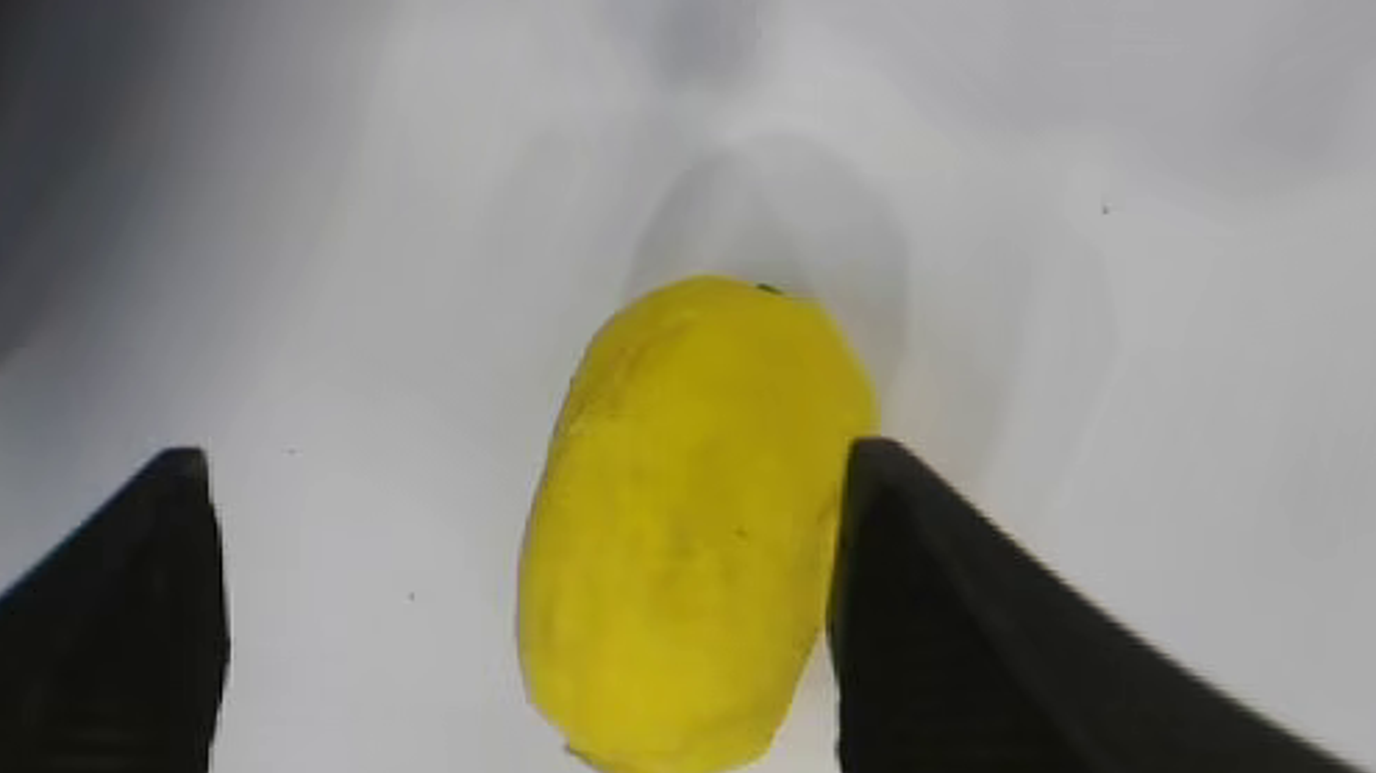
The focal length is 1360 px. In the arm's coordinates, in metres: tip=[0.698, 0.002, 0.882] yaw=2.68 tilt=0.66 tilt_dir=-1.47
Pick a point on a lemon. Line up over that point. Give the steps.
Lemon: at (693, 526)
Spot straight below the gripper: (675, 500)
Offset right in the picture ≈ 0.002 m
Offset up in the picture ≈ -0.004 m
Picture right, in the arm's axes = (cos(yaw), sin(yaw)) = (cos(2.68), sin(2.68)) = (-0.895, 0.445)
Picture up, in the arm's axes = (-sin(yaw), cos(yaw)) = (-0.445, -0.895)
Move = offset right × picture right + offset up × picture up = 0.002 × (-0.895, 0.445) + (-0.004) × (-0.445, -0.895) = (0.000, 0.004) m
Goal = tip + move = (0.698, 0.002) + (0.000, 0.004) = (0.698, 0.006) m
Distance to move = √(0.000² + 0.004²) = 0.004 m
Lined up before moving (within 0.02 m)? 0.004 < 0.02, so yes
